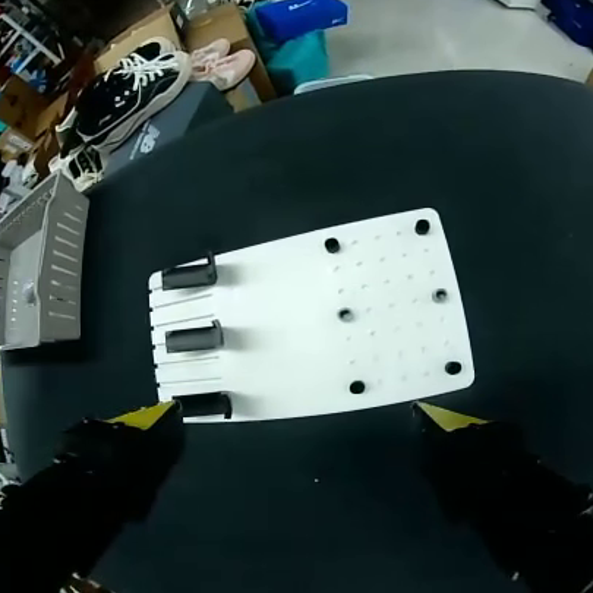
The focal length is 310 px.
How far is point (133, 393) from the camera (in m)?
0.304
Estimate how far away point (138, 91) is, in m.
0.483
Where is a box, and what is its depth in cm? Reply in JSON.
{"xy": [44, 268], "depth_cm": 29.0}
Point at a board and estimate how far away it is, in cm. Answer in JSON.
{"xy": [396, 349], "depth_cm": 24.0}
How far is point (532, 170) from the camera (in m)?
0.237
